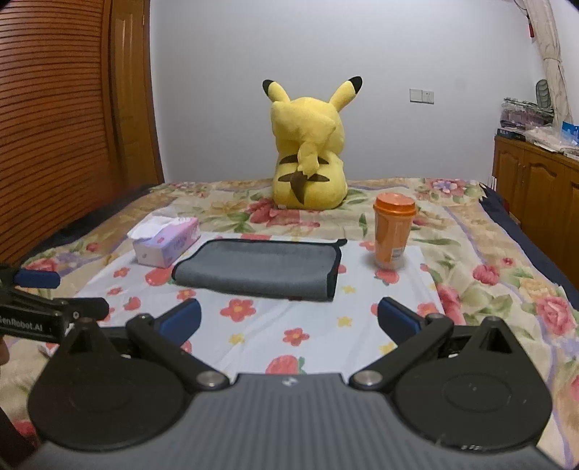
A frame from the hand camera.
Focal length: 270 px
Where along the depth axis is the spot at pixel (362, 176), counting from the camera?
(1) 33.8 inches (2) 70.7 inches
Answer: 2
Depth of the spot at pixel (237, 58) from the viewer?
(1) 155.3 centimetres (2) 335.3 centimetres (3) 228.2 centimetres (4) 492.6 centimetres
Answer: 1
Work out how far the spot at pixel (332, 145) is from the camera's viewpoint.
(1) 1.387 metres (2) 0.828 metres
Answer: 2
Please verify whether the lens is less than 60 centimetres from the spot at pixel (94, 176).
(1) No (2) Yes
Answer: 1
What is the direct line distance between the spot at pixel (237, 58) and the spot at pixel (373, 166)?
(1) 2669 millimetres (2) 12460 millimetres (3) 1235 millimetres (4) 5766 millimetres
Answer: 3
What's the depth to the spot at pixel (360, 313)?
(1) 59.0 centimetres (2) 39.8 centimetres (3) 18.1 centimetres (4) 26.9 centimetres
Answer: 2
